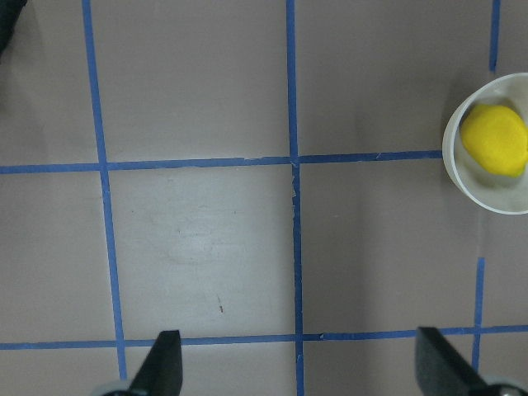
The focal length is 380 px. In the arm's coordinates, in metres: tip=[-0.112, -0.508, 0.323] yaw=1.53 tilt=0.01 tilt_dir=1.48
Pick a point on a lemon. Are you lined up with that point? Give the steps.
Lemon: pixel (493, 132)
Where the gripper would land: (274, 215)
Offset right in the picture: about 0.242 m
Offset up in the picture: about 0.096 m
Picture right, in the arm's axes = (cos(yaw), sin(yaw)) = (cos(1.53), sin(1.53)) = (0.041, 0.999)
Picture up, in the arm's axes = (-sin(yaw), cos(yaw)) = (-0.999, 0.041)
Move = offset right * picture right + offset up * picture up = 0.242 * (0.041, 0.999) + 0.096 * (-0.999, 0.041) = (-0.086, 0.246) m
Goal = tip + move = (-0.112, -0.508) + (-0.086, 0.246) = (-0.198, -0.262) m
Length of the move = sqrt((-0.086)^2 + 0.246^2) = 0.261 m
Lined up (within 0.02 m)? 0.261 >= 0.02, so no
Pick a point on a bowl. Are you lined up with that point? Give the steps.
Bowl: pixel (503, 194)
Where the gripper would land: (274, 215)
Offset right in the picture: about 0.283 m
Offset up in the picture: about 0.023 m
Picture right, in the arm's axes = (cos(yaw), sin(yaw)) = (cos(1.53), sin(1.53)) = (0.041, 0.999)
Picture up, in the arm's axes = (-sin(yaw), cos(yaw)) = (-0.999, 0.041)
Move = offset right * picture right + offset up * picture up = 0.283 * (0.041, 0.999) + 0.023 * (-0.999, 0.041) = (-0.011, 0.284) m
Goal = tip + move = (-0.112, -0.508) + (-0.011, 0.284) = (-0.123, -0.224) m
Length of the move = sqrt((-0.011)^2 + 0.284^2) = 0.284 m
Lined up (within 0.02 m)? 0.284 >= 0.02, so no
